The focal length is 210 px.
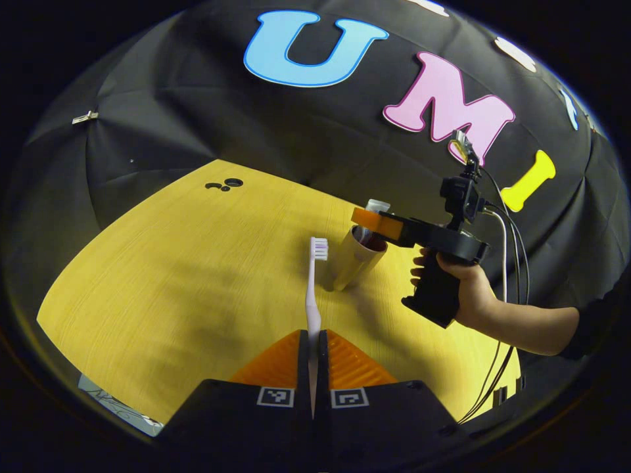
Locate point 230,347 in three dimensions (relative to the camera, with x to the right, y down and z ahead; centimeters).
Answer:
(-10.7, 15.8, 21.4)

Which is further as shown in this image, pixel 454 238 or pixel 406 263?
pixel 406 263

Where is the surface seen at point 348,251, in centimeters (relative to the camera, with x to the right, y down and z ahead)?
(5.3, 2.9, 33.9)

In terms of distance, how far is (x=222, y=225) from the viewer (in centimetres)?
39.1

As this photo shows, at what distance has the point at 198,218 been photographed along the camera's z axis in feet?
1.253

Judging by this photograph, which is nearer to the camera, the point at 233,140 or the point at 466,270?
the point at 466,270

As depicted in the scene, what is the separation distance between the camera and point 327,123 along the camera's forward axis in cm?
47.7

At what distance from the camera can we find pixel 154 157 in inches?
18.46

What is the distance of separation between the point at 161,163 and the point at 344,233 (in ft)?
2.026

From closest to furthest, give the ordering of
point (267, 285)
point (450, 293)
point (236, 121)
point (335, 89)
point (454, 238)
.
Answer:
point (454, 238)
point (450, 293)
point (267, 285)
point (335, 89)
point (236, 121)

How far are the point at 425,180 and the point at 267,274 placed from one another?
53.0 centimetres

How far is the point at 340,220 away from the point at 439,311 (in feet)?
1.327

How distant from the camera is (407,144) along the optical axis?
48.3cm

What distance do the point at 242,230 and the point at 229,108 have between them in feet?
1.315

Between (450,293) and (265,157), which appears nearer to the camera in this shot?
(450,293)

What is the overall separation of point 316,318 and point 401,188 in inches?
22.13

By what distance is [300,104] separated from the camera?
0.439 meters

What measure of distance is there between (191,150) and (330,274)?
0.582 meters

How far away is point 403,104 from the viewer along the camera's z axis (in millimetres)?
399

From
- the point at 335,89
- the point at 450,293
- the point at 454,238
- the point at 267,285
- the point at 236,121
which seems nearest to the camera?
the point at 454,238

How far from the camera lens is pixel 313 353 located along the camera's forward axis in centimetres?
11.3

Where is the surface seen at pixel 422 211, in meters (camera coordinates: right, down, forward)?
(0.355, -0.097, 0.628)

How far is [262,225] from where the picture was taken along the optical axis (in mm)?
437
